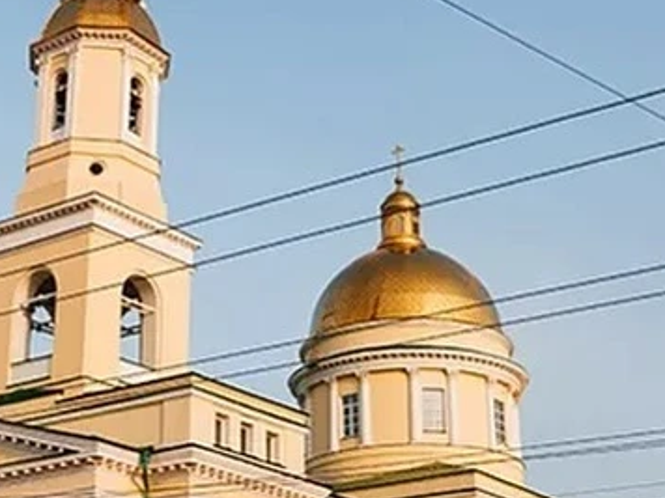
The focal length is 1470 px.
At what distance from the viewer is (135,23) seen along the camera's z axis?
143 feet

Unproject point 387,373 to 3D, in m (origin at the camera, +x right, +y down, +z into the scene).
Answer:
(1.83, 4.21, 49.76)

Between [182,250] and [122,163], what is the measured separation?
3035 mm

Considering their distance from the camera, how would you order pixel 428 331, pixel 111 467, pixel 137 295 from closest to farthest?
pixel 111 467, pixel 137 295, pixel 428 331

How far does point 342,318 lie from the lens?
51267mm

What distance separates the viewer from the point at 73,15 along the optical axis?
43.2m

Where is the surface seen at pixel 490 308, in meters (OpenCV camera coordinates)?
(5.39, 2.05, 50.99)

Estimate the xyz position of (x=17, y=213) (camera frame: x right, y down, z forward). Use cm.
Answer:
(-901, -101, 4145)

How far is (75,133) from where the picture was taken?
4151cm

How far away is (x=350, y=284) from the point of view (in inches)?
2046

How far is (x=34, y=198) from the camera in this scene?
135 feet

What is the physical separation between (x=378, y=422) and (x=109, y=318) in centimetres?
1323

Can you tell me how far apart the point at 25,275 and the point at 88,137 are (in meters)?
4.36

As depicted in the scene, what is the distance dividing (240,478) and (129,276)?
692 centimetres

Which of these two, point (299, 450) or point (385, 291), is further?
point (385, 291)

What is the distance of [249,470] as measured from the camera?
36.4 metres

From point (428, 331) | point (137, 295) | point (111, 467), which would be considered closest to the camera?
point (111, 467)

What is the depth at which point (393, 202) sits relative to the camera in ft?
179

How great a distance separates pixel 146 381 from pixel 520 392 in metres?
18.7

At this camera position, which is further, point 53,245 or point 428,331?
point 428,331

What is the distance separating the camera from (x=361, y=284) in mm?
51566

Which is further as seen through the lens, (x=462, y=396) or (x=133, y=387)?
(x=462, y=396)

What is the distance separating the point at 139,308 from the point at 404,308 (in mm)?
12182
